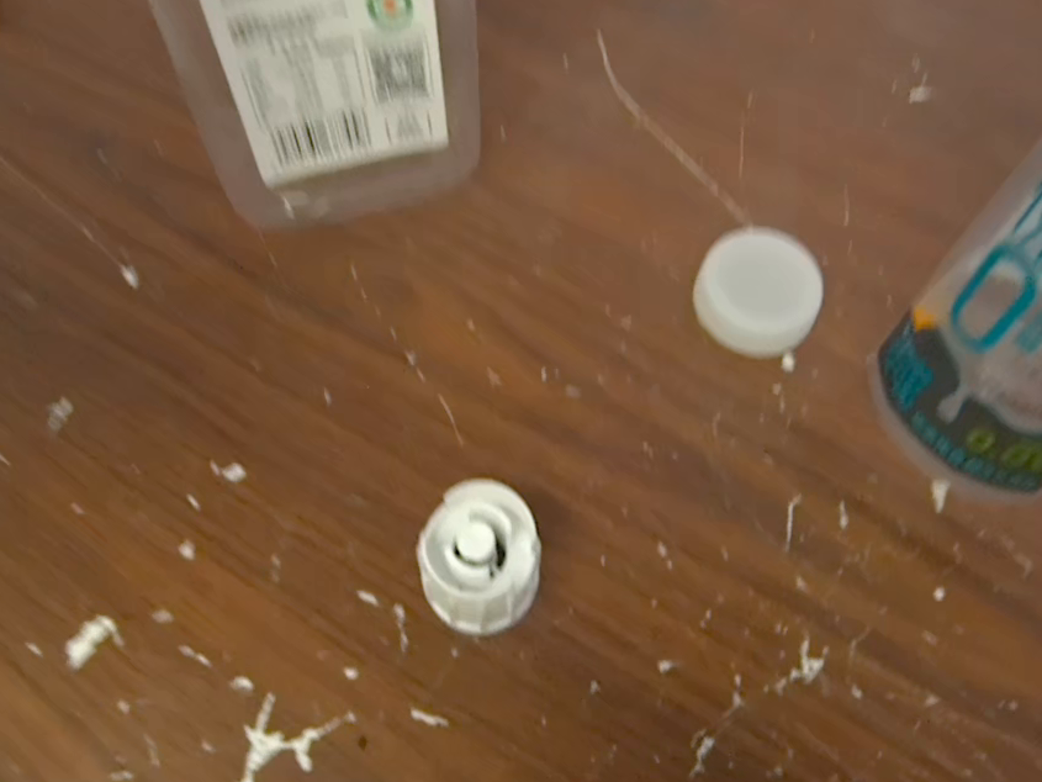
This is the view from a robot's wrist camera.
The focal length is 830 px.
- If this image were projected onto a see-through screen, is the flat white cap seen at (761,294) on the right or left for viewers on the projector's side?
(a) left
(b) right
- (b)
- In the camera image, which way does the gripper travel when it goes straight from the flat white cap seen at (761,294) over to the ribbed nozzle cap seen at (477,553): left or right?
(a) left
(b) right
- (a)
